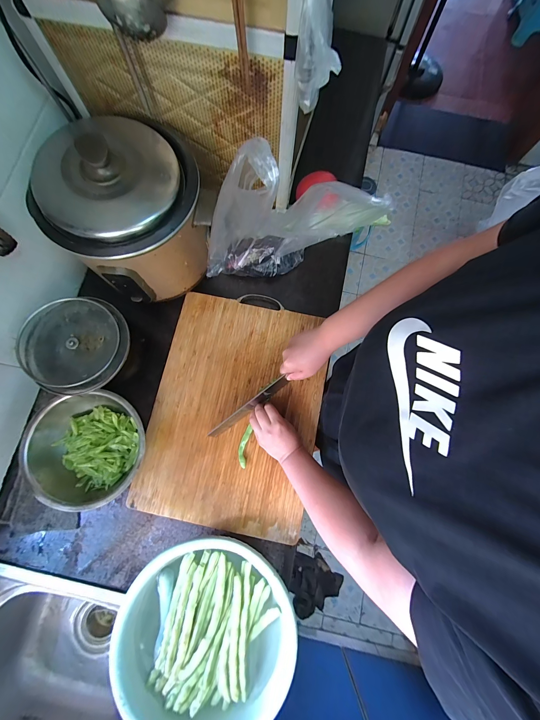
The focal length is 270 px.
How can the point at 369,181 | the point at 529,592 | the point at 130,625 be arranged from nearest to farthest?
the point at 529,592, the point at 130,625, the point at 369,181

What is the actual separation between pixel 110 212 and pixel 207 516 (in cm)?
53.2

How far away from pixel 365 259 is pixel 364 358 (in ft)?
4.521

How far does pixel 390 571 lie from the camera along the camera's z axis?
26.5 cm

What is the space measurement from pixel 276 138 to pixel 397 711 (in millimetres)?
1561

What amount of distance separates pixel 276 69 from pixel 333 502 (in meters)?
0.591

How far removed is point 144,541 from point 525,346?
0.637 m

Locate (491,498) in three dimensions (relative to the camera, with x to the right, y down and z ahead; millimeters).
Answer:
(146, 91, 175)

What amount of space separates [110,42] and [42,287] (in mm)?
394

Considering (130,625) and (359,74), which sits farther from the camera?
(359,74)

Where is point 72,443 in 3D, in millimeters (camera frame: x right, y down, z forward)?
(-374, 158, 507)

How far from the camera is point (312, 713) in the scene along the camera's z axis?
79.4cm

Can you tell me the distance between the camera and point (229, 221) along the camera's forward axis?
1.511 ft

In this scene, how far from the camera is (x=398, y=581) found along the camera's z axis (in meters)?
0.251

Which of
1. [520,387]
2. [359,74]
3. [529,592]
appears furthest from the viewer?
[359,74]

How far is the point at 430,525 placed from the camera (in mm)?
199

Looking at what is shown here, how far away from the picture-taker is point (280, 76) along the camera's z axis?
364 mm

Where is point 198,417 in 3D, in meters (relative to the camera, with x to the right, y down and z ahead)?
(-0.142, 0.115, 0.533)

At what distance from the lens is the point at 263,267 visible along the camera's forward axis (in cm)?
58.4

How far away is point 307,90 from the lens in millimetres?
334

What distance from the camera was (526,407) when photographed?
176 mm

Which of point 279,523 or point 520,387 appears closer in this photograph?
point 520,387

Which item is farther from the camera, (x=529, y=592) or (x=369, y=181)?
(x=369, y=181)
